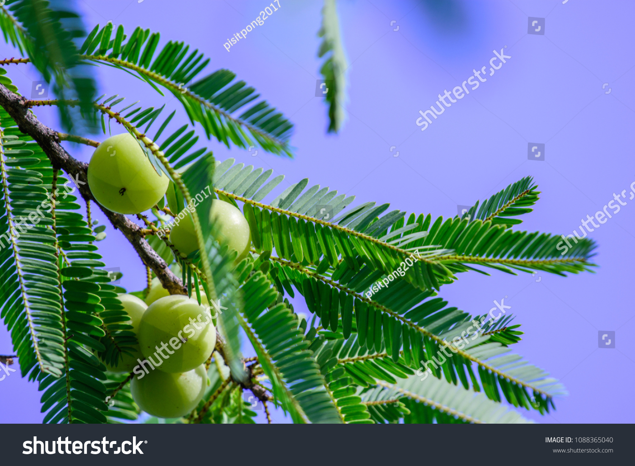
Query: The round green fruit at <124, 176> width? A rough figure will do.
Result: Looks like 3 centimetres.
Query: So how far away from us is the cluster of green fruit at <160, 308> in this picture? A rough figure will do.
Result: Somewhere near 23 centimetres.
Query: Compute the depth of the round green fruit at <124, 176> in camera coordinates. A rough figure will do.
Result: It's about 22 centimetres away.
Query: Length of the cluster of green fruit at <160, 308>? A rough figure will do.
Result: I'd put the cluster of green fruit at <160, 308> at 10 centimetres.
